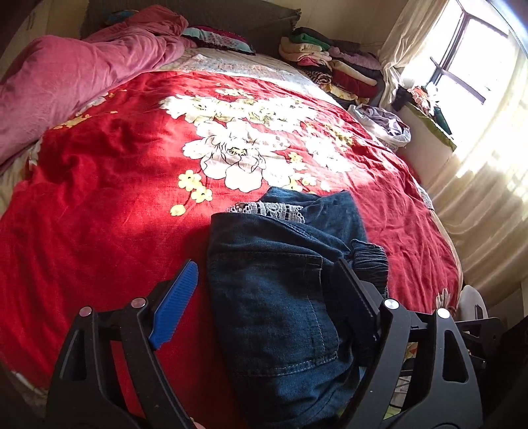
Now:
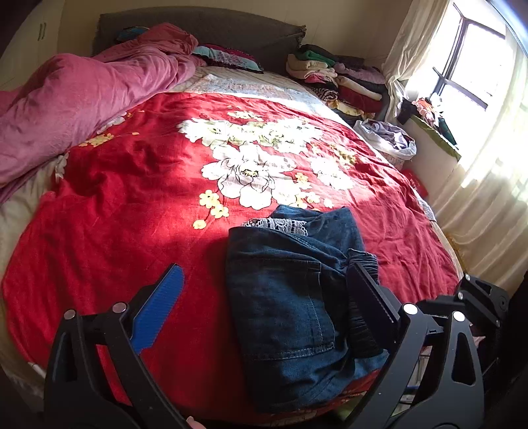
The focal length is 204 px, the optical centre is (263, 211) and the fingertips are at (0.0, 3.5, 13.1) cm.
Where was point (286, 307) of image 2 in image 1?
[280, 312]
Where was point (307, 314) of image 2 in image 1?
[306, 320]
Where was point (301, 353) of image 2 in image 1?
[299, 367]
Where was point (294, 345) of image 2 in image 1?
[292, 358]
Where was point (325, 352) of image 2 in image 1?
[327, 363]
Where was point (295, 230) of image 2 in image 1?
[290, 216]
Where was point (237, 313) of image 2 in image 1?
[221, 321]
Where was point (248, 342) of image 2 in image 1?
[236, 355]
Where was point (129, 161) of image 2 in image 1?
[104, 141]
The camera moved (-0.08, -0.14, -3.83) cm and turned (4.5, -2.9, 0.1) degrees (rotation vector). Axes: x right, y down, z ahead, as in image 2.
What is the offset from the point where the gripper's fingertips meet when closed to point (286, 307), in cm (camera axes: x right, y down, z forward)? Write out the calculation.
In image 1: (280, 312)
Lens distortion: small
Without the rotation = (280, 312) rotated by (-4.5, 2.9, -0.1) degrees = (292, 333)
Shift in y = 333 − 307 = 26 px
Pixels from centre = 333 − 211 = 122 px
Depth = (focal length × move down − pixels from centre × move ahead) / shift = (204 × (-0.14) − 122 × (-3.83)) / 26 = (-28.56 − (-467.26)) / 26 = 438.7 / 26 = 16.9 cm
Right of the camera ≈ 2.0 cm
Down from the camera ≈ 8.7 cm
Offset = (right, down, depth) − fingertips = (2.0, 8.7, 16.9) − (0.0, 3.5, 13.1) = (2.0, 5.2, 3.8) cm
Between the fingers? no
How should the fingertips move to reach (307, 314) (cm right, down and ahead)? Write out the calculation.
In image 1: (306, 320)
Lens distortion: large, but it mostly cancels out here
Without the rotation = (306, 320) rotated by (-4.5, 2.9, -0.1) degrees = (319, 343)
Shift in y = 343 − 314 = 29 px
Pixels from centre = 343 − 211 = 132 px
Depth = (focal length × move down − pixels from centre × move ahead) / shift = (204 × (-0.14) − 132 × (-3.83)) / 29 = (-28.56 − (-505.56)) / 29 = 477 / 29 = 16.4 cm
Right of the camera ≈ 4.0 cm
Down from the camera ≈ 9.3 cm
Offset = (right, down, depth) − fingertips = (4.0, 9.3, 16.4) − (0.0, 3.5, 13.1) = (4.0, 5.8, 3.3) cm
Between the fingers? no
